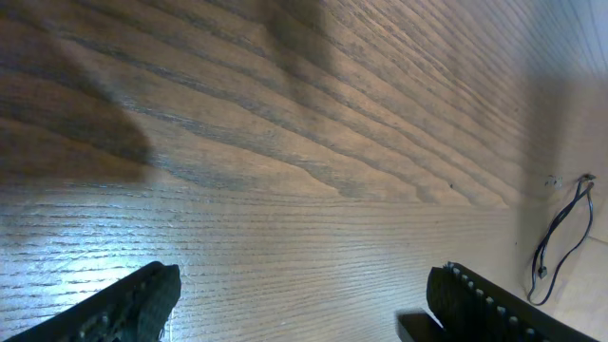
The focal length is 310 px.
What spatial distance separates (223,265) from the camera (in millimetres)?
148

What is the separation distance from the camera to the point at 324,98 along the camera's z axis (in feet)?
0.505

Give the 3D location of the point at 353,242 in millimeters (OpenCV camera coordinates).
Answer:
(31, 47, 203)

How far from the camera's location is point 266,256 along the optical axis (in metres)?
0.162

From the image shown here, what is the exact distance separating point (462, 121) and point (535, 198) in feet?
0.903

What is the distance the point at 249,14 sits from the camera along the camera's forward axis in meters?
0.120

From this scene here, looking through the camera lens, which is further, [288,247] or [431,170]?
[431,170]

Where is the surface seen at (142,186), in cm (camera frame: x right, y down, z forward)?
(-6.2, 0.6, 11.5)

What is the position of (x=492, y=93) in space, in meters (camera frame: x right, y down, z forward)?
(0.157, -0.065, 0.258)

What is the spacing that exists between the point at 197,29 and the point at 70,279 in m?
0.101

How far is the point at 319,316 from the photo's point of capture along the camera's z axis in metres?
0.206

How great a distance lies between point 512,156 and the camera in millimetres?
326

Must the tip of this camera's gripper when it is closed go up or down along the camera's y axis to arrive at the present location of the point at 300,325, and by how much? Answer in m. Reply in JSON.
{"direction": "down", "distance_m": 0.065}

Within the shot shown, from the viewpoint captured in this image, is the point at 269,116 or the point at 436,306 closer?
the point at 436,306

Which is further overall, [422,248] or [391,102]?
[422,248]

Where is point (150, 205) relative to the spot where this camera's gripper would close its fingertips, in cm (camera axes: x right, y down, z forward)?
(-6.0, -2.0, 2.4)

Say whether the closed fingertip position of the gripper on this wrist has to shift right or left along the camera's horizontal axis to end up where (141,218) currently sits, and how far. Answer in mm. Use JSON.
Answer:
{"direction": "left", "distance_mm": 63}

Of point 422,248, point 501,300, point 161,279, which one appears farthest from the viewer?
point 422,248

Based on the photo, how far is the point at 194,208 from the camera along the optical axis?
0.130 meters

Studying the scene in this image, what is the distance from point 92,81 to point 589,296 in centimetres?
117.9

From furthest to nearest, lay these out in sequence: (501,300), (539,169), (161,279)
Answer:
(539,169), (161,279), (501,300)

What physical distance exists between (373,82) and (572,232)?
0.736 meters

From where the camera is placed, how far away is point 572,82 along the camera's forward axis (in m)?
0.373

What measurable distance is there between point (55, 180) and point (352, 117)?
5.20 inches

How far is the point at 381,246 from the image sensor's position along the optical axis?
22.4cm

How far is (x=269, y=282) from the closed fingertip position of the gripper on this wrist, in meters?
0.082

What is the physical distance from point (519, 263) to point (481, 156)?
30.4cm
